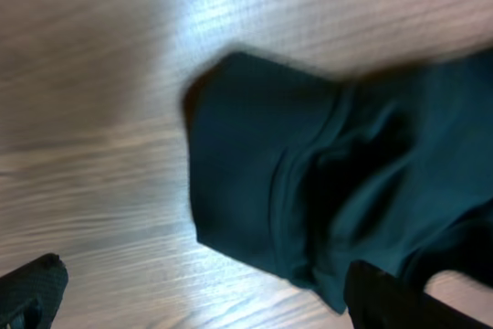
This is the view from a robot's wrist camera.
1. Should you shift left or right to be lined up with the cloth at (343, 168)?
right
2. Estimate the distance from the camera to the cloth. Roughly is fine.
177 millimeters
